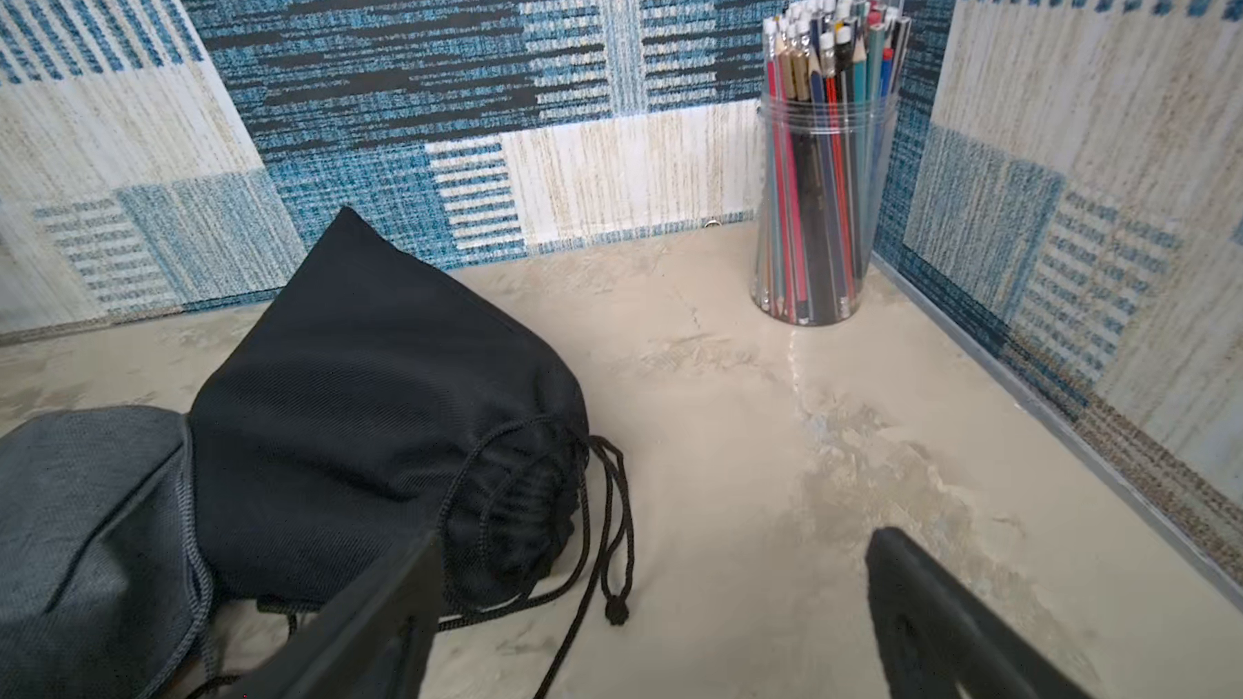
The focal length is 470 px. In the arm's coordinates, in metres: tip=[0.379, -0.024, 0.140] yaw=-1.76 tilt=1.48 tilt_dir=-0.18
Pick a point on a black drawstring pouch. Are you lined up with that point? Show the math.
Black drawstring pouch: pixel (388, 416)
Going straight down, the gripper lands: below the picture
Error right in the picture ≈ -0.131 m
Error up in the picture ≈ 0.101 m
Picture right, in the arm's axes = (cos(yaw), sin(yaw)) = (cos(-1.76), sin(-1.76)) = (-0.188, -0.982)
Picture up, in the arm's axes = (-sin(yaw), cos(yaw)) = (0.982, -0.188)
Move = error right * picture right + error up * picture up = -0.131 * (-0.188, -0.982) + 0.101 * (0.982, -0.188) = (0.124, 0.110) m
Target = tip + move = (0.379, -0.024) + (0.124, 0.110) = (0.503, 0.086) m
Length of the move = sqrt(0.124^2 + 0.110^2) = 0.166 m
Lined up (within 0.02 m)? 0.166 >= 0.02, so no
